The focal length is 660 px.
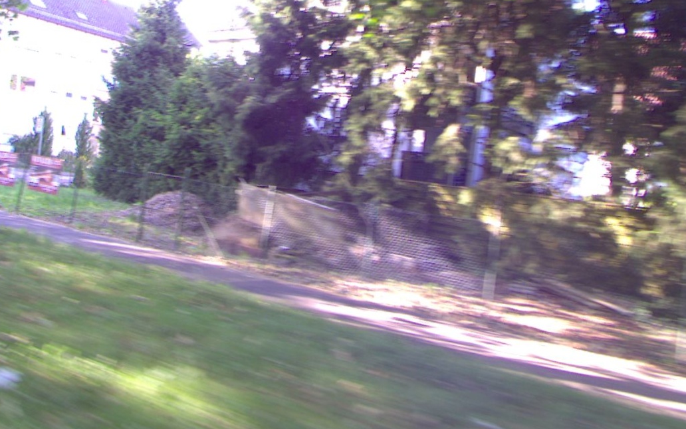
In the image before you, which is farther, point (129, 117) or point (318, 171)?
point (129, 117)

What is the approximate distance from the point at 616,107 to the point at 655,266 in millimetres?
4091

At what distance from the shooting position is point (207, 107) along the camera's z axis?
19425mm

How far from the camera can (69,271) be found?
7.15m

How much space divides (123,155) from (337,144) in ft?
32.4

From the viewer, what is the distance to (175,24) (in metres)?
25.2

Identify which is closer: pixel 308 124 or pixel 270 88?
pixel 270 88

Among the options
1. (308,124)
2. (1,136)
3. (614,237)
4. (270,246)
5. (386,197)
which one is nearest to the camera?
(614,237)

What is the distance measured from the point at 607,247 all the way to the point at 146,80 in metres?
17.9

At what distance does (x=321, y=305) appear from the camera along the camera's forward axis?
31.9 ft

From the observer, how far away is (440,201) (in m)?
15.8

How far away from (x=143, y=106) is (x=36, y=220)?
993cm

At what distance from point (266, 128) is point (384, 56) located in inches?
167

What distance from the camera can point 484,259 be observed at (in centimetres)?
1443

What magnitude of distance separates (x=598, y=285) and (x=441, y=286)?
2.89 m

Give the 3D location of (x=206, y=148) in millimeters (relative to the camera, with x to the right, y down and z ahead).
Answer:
(-4511, -2081, 21385)

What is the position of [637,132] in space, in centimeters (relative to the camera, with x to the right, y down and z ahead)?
(516, -140, 1164)

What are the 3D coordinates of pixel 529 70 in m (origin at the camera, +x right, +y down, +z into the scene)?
(3.69, -2.75, 13.04)

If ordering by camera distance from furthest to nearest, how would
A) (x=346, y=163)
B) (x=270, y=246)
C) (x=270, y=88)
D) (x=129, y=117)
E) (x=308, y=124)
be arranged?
(x=129, y=117)
(x=308, y=124)
(x=270, y=88)
(x=346, y=163)
(x=270, y=246)

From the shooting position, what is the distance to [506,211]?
14.3m

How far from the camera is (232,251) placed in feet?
47.5

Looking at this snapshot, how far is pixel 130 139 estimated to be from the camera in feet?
77.2

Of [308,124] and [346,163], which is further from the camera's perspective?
[308,124]
